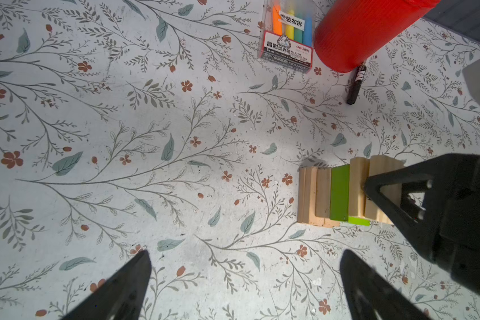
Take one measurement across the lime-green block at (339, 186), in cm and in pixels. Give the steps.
Physical size: about 5.9 cm
Edge pixels: (339, 220), (340, 166)
Apparent size = sqrt((340 - 339)^2 + (220 - 166)^2) = 54 px
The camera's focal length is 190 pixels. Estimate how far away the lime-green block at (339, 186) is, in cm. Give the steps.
Distance from the camera = focal length * physical size / apparent size = 190 * 5.9 / 54 = 20.8 cm
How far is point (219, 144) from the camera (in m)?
0.275
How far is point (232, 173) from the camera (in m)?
0.271
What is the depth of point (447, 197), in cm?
13.1
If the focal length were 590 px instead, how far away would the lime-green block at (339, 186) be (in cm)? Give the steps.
Distance from the camera = focal length * physical size / apparent size = 590 * 5.9 / 54 = 64.5 cm
